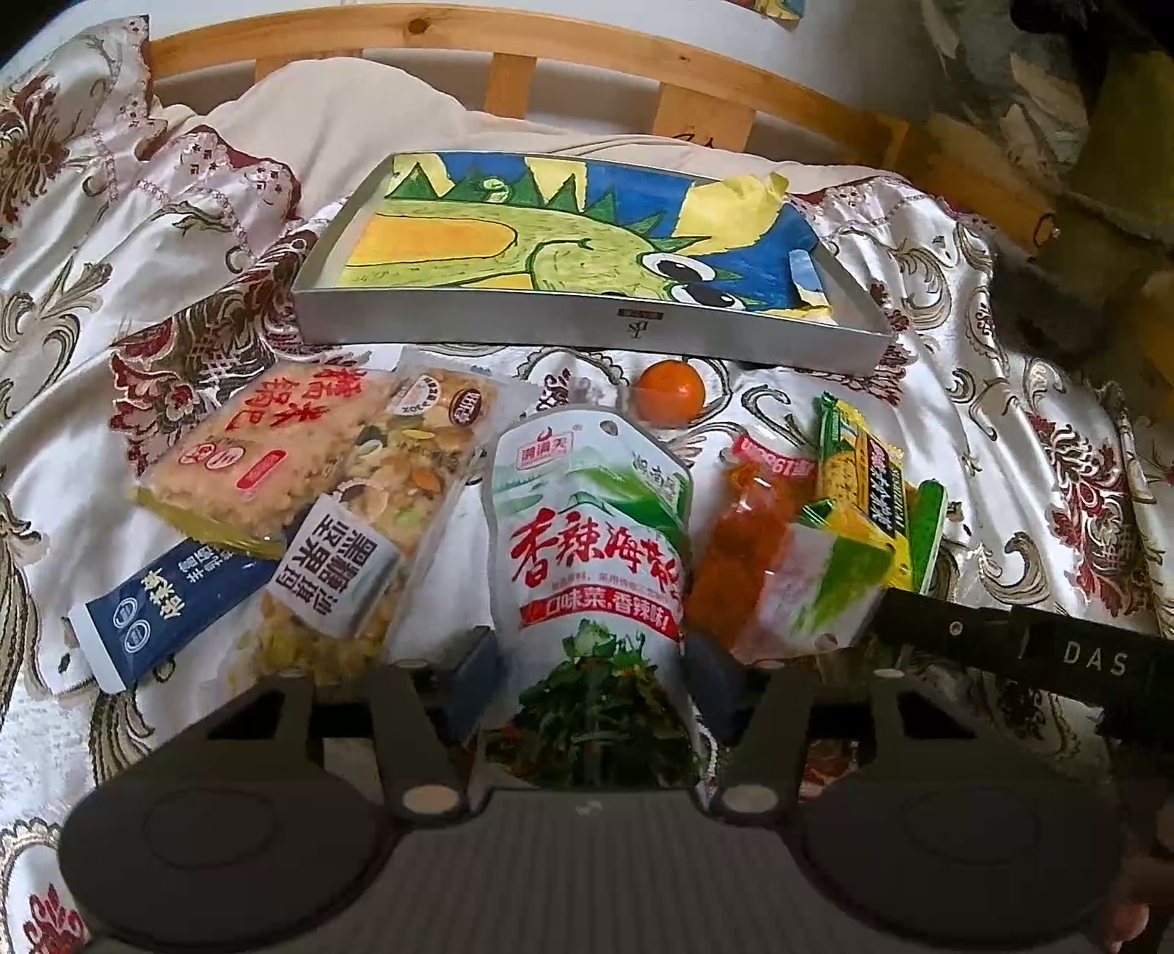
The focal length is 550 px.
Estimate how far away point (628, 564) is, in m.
0.151
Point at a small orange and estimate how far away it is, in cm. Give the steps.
Position in the image: (670, 390)
Edges: (634, 393), (705, 393)
Apparent size = 705 − 634 = 71 px
Real size ≈ 3.5 cm
Distance from the camera = focal length × real size ÷ apparent size = 550 × 3.5 ÷ 71 = 27.1 cm
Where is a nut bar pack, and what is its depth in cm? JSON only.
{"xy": [382, 505], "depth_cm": 14.8}
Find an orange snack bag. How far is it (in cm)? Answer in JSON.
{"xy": [742, 543], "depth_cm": 17.0}
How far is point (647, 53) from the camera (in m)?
0.430
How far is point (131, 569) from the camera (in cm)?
14.1
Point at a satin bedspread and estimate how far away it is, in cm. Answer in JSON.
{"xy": [1028, 410], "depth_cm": 32.1}
